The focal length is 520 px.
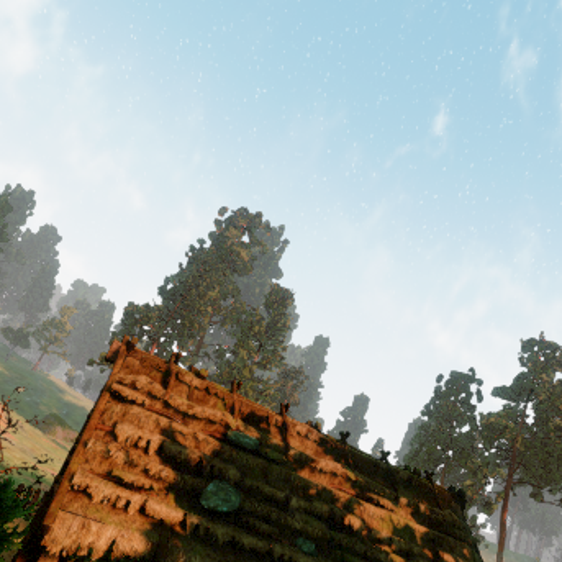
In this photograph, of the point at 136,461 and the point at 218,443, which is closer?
the point at 136,461

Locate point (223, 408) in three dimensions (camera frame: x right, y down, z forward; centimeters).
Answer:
(-162, 371, 1470)

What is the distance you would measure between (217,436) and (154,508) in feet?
11.1

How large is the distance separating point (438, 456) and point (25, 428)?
1871 inches

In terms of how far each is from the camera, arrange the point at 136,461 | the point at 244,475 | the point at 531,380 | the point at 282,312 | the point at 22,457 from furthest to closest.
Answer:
1. the point at 282,312
2. the point at 531,380
3. the point at 22,457
4. the point at 244,475
5. the point at 136,461

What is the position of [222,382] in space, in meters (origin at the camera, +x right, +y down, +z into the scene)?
(-7.36, 13.13, 65.56)

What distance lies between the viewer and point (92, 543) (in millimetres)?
9207

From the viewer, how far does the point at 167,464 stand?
11729mm

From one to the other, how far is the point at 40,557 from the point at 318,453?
328 inches

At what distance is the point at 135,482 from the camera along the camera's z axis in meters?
10.4

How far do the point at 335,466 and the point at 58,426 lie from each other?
2470 inches

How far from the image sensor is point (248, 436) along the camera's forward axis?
542 inches

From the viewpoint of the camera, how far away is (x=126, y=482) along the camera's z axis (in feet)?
34.3

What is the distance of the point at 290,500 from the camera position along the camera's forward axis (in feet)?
41.3

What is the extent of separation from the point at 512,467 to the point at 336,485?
53039mm

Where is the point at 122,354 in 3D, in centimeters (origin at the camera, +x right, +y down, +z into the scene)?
(-425, 208, 1429)

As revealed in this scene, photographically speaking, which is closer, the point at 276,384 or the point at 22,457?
the point at 22,457

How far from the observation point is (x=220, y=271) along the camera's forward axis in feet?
230

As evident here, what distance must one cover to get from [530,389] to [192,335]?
43377 millimetres

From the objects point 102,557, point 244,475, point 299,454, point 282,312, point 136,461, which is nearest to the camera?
point 102,557

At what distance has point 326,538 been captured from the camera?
12.1 metres

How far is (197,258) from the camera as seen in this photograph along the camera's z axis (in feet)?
224

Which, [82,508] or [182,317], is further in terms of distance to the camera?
[182,317]
